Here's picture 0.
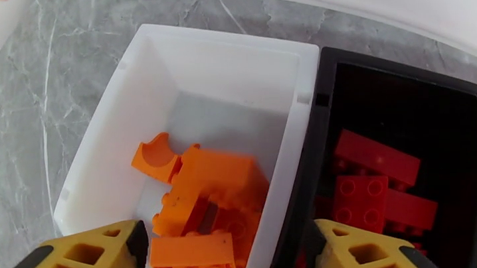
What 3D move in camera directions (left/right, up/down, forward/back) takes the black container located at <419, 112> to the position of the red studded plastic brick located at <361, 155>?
4.1 cm to the left, 2.7 cm down and 1.1 cm forward
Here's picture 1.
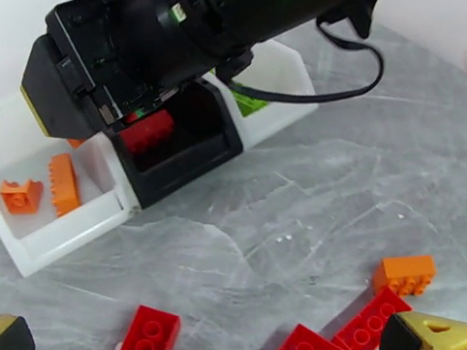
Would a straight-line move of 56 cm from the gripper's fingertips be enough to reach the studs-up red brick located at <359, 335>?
Yes
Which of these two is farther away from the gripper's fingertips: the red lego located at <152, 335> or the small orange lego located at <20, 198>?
The small orange lego
